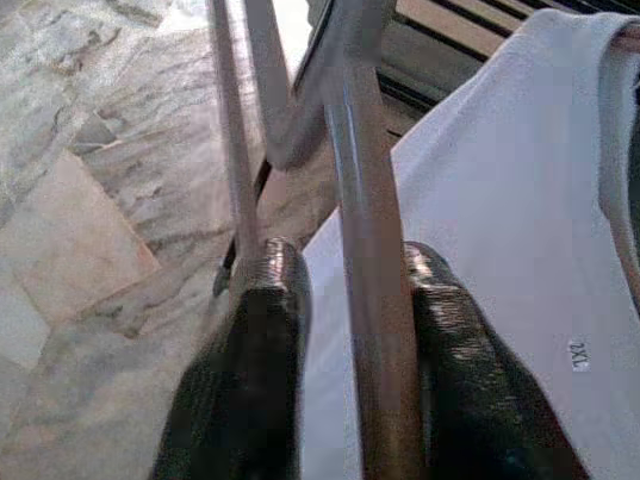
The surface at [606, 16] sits 19.5 cm from the camera.
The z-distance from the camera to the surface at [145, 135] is 93.3 cm.
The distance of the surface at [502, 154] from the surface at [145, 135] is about 84.0 cm.
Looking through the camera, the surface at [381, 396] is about 6.7 cm away.
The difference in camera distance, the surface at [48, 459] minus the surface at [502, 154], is 37.4 cm.
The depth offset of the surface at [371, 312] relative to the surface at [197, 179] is -83.8 cm.
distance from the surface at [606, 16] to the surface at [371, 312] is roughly 19.2 cm
